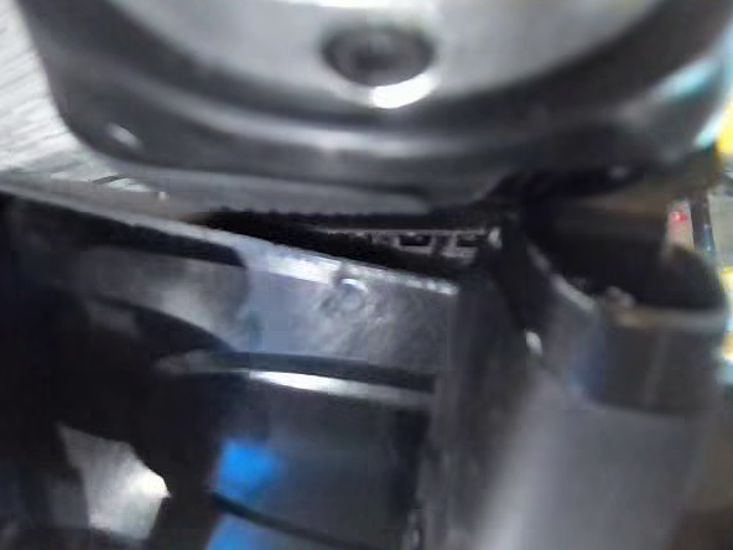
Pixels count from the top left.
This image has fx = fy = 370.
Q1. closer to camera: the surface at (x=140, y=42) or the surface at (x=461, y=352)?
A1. the surface at (x=140, y=42)

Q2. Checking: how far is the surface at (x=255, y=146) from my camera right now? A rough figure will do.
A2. 2 inches

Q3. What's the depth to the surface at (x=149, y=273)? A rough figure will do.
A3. 5 inches

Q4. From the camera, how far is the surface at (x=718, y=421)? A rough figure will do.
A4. 4 inches

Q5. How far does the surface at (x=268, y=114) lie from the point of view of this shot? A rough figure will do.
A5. 2 inches

